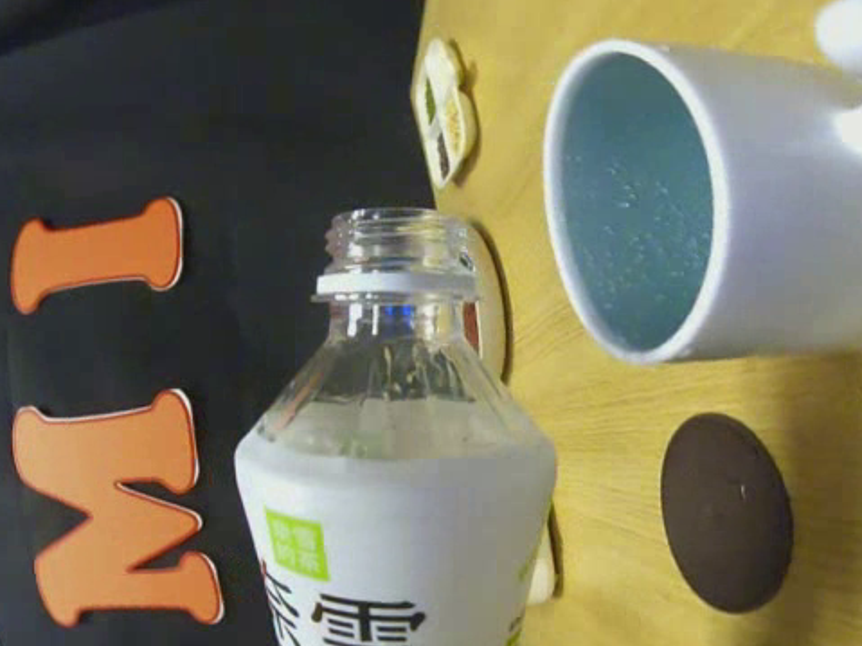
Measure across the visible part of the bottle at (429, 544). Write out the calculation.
Physical size: about 4.9 cm
Edges: (262, 576), (542, 524)
Size in pixels = sqrt((542 - 262)^2 + (576 - 524)^2) = 285 px
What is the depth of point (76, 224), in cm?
76.0
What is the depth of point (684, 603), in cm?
25.0
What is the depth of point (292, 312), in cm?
74.8
